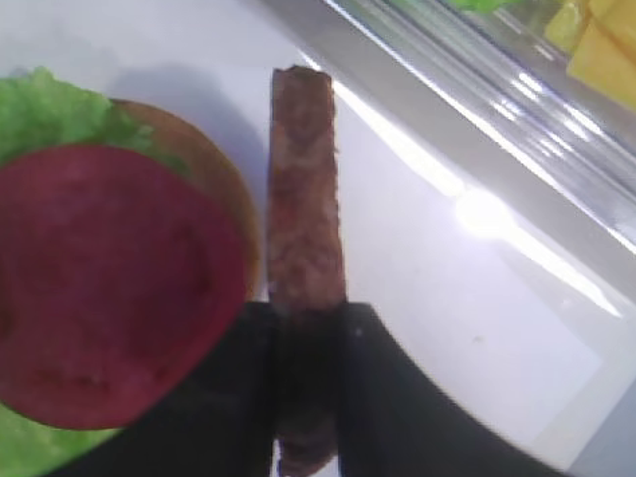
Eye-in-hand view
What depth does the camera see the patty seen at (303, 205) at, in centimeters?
12.6

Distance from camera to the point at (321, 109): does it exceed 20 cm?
nope

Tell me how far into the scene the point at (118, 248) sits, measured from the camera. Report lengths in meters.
0.188

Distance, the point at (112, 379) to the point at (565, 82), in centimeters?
16.3

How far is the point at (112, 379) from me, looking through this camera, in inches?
7.6

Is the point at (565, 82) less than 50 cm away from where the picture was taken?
yep

